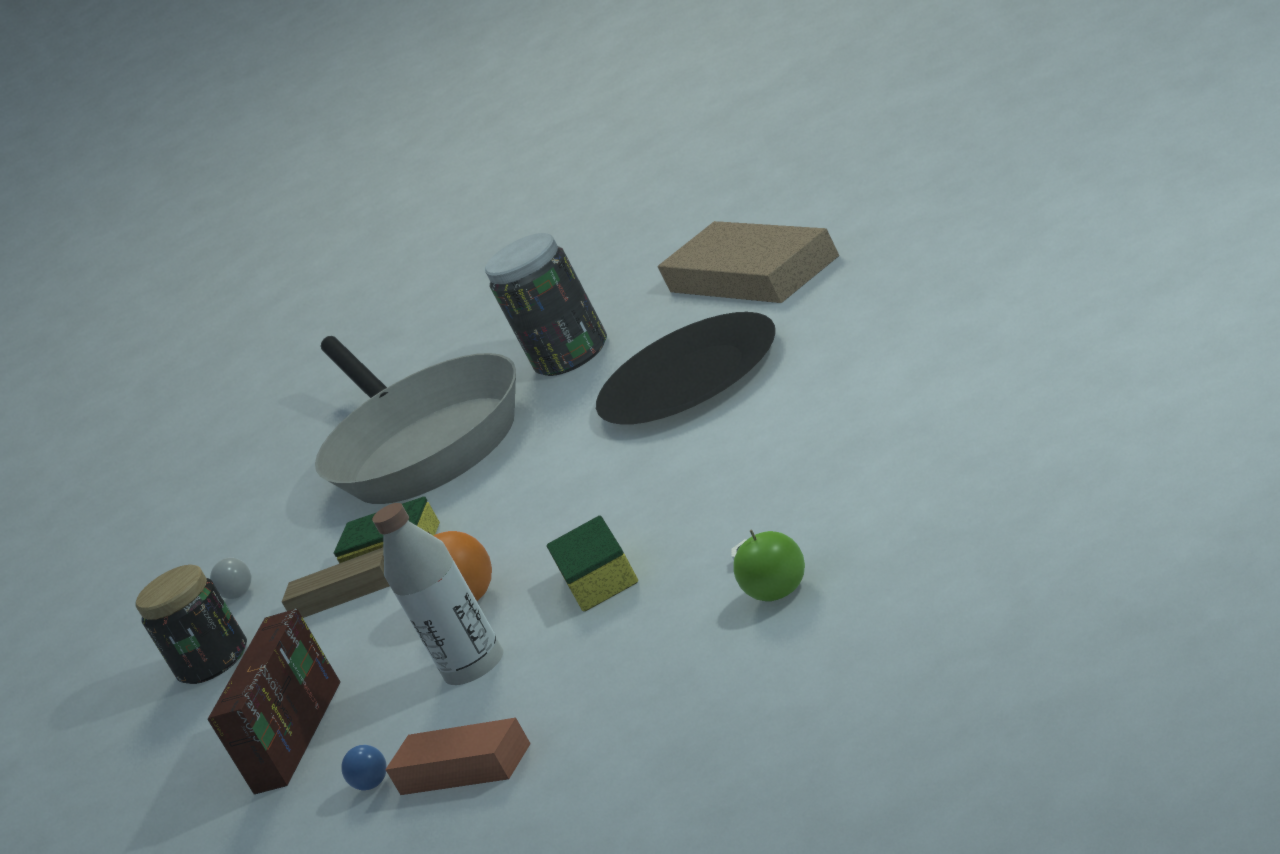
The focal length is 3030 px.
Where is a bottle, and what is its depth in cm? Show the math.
Position in the image: (436, 599)
Edge pixels: (384, 507), (480, 676)
Size in pixels = sqrt((480 - 384)^2 + (676 - 507)^2) = 194 px
Real size: about 18.1 cm
Depth = focal length * real size / size in pixels = 3030 * 18.1 / 194 = 282.7 cm
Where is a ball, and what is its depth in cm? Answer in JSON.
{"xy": [364, 767], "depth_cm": 264.1}
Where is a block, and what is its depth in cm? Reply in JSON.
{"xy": [336, 584], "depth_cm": 301.2}
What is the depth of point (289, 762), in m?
2.75
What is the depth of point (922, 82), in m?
3.54
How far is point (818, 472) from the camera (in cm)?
280.3
